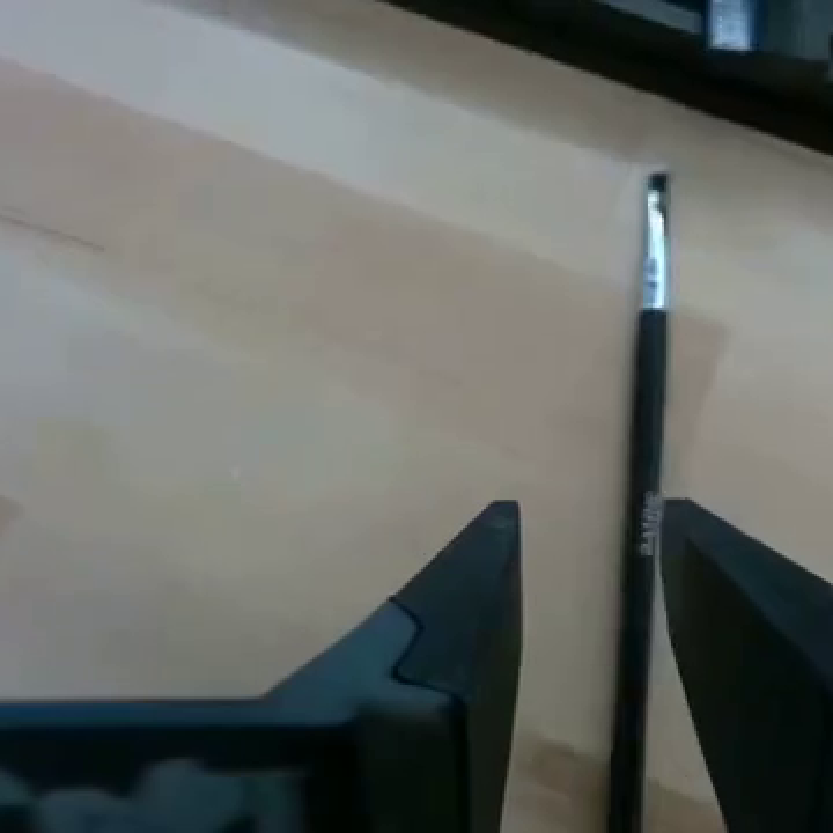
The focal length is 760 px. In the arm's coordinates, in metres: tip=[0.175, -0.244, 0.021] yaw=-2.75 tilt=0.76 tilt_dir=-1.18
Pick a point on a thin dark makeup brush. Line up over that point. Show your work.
Thin dark makeup brush: pixel (642, 396)
Going straight down, the gripper lands at: (588, 579)
Error right in the image ≈ 0.011 m
Error up in the image ≈ 0.035 m
Image right, in the arm's axes = (cos(yaw), sin(yaw)) = (cos(-2.75), sin(-2.75)) = (-0.924, -0.382)
Image up, in the arm's axes = (-sin(yaw), cos(yaw)) = (0.382, -0.924)
Move = error right × image right + error up × image up = 0.011 × (-0.924, -0.382) + 0.035 × (0.382, -0.924) = (0.003, -0.037) m
New position = tip + move = (0.175, -0.244) + (0.003, -0.037) = (0.178, -0.281) m
Length of the move = √(0.003² + (-0.037)²) = 0.037 m
Lined up already (within 0.02 m)? 0.037 ≥ 0.02, so no
